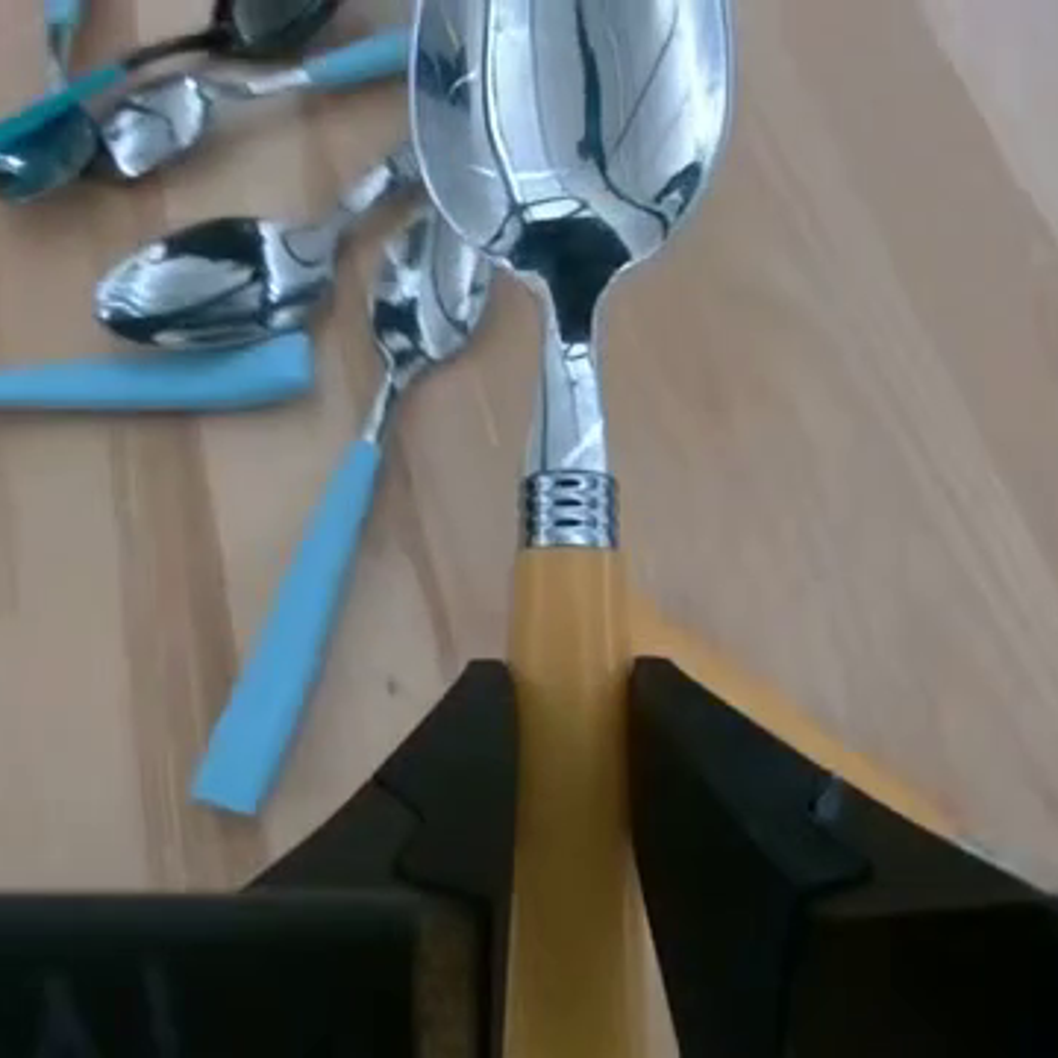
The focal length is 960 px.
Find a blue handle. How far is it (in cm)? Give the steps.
Location: (254, 730)
Edges: (222, 807), (374, 444)
Size in the image = √((374 − 222)² + (807 − 444)²) = 394 px
Physical size ≈ 8.6 cm
Distance from the camera = focal length × physical size / size in the image = 960 × 8.6 / 394 = 21.0 cm
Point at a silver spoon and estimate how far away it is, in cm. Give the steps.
Location: (221, 283)
Edges: (249, 220), (289, 327)
Size in the image = √((289 − 249)² + (327 − 220)²) = 114 px
Physical size ≈ 2.9 cm
Distance from the camera = focal length × physical size / size in the image = 960 × 2.9 / 114 = 24.4 cm
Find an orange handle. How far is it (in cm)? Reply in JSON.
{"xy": [568, 650], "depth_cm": 10.1}
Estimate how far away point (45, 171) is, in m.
0.25
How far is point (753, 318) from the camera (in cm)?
24.6
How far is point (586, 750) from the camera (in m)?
0.10
